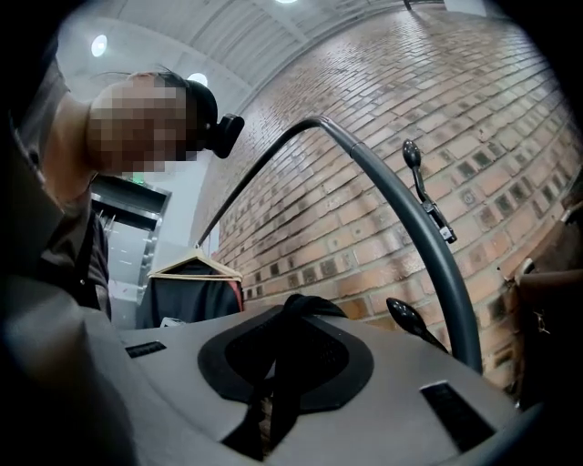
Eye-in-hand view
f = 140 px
Give me the range from the camera to point (409, 199).
A: 4 inches B: 2 inches C: 1 inch
Answer: A
Where along the depth axis is point (315, 106), counting from the camera?
A: 3 inches B: 6 inches C: 25 inches D: 12 inches
Answer: C
which one is more distant point (268, 197) or point (297, 249)
A: point (268, 197) B: point (297, 249)
Answer: A
